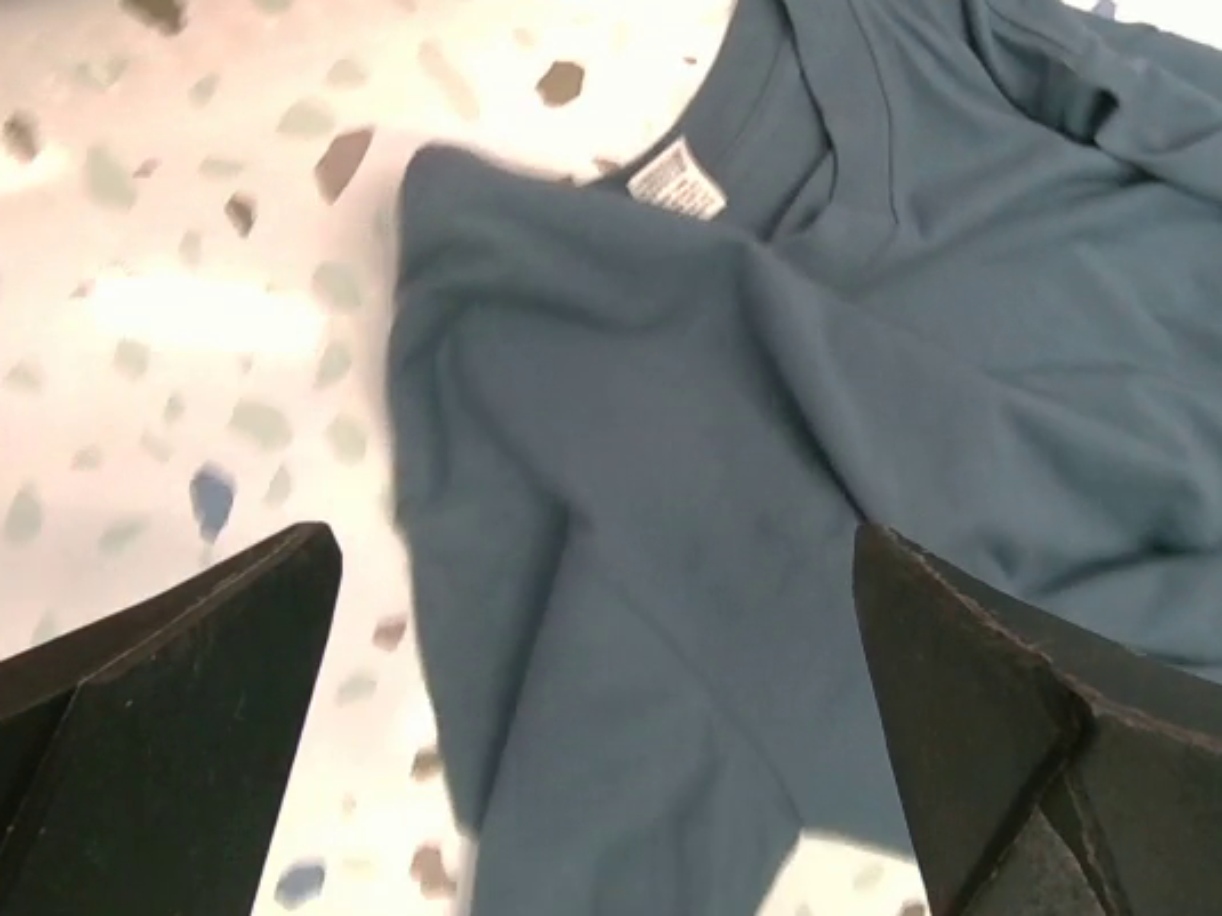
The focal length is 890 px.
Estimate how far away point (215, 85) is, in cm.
28.2
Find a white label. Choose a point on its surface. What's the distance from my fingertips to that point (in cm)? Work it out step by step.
Where the fingertips would meet: pixel (591, 543), depth ≈ 14.8 cm
White label: pixel (674, 181), depth ≈ 32.0 cm
Forward = object depth − fingertip depth = 32.0 − 14.8 = 17.2 cm
Right of the fingertips ≈ 2.0 cm
Down from the fingertips ≈ -10.1 cm
Straight-line distance = √(forward² + right² + down²) = √(17.2² + 2.0² + (-10.1)²) = 20.0 cm
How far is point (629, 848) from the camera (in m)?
0.306
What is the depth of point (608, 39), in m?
0.316
